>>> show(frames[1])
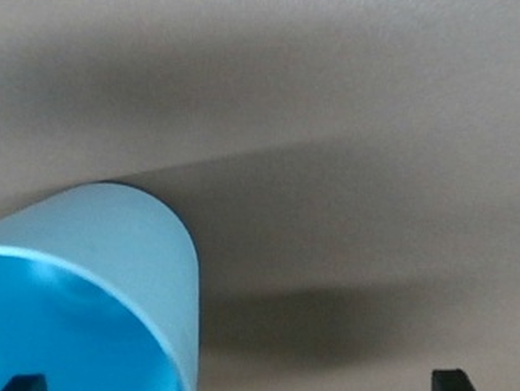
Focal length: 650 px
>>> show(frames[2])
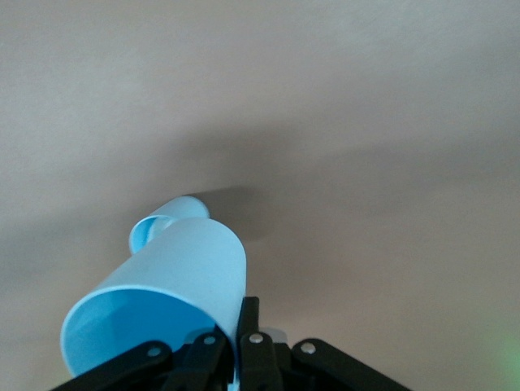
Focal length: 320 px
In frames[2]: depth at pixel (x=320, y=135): 350 millimeters
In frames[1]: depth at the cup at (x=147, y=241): 169 millimeters
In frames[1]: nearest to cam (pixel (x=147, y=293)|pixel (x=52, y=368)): Pixel (x=147, y=293)
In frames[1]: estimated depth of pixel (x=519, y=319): 216 millimeters
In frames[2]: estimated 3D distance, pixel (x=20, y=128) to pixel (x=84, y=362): 356 millimeters
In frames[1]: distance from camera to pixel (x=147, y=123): 201 millimeters
